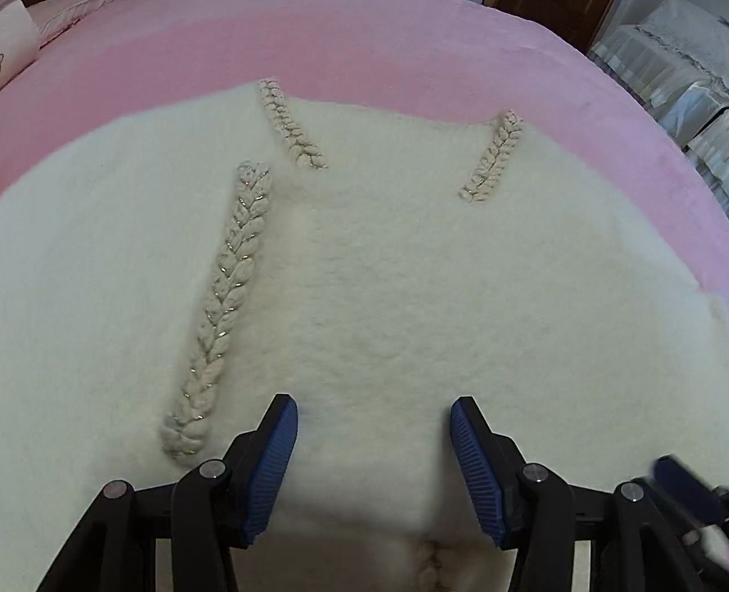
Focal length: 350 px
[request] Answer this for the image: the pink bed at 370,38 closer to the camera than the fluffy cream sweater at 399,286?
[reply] no
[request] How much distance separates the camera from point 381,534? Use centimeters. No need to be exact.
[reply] 10 cm
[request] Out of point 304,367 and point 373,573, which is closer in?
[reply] point 373,573
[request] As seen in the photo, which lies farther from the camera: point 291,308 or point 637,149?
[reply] point 637,149
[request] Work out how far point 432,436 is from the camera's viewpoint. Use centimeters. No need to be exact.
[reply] 12 cm
